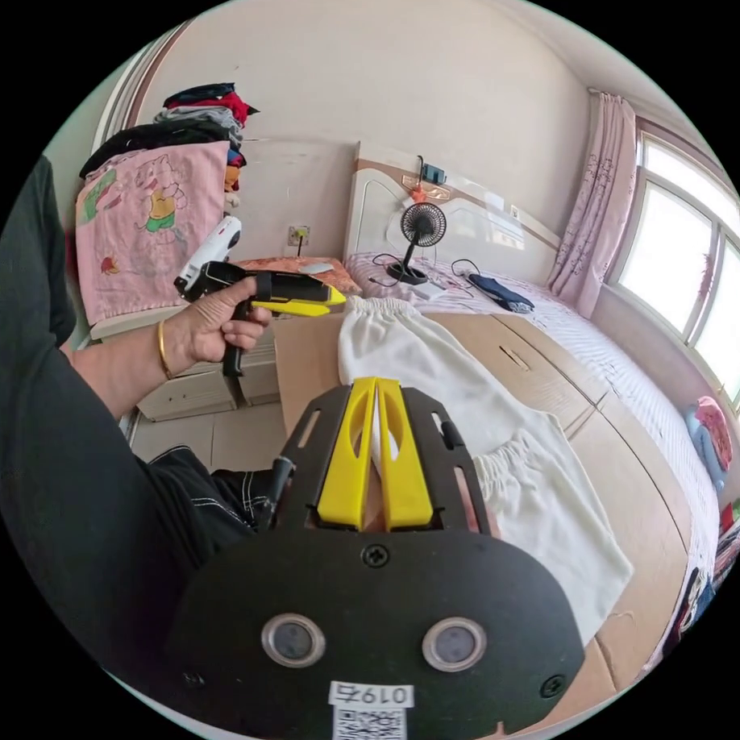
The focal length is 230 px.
From the viewpoint of this photo, the surface at (334, 214) is 1.45 m away.
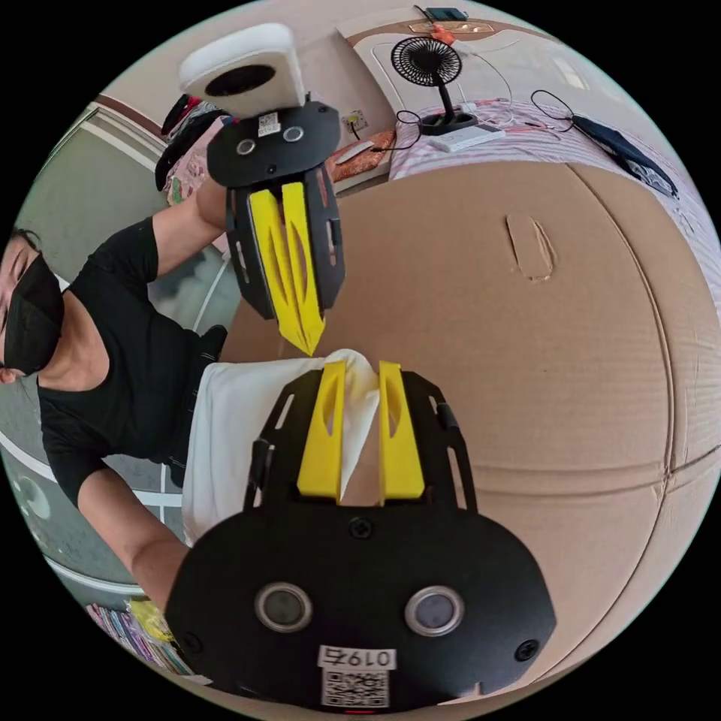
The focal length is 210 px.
From the viewpoint of this photo, the surface at (408, 272) is 0.35 m away.
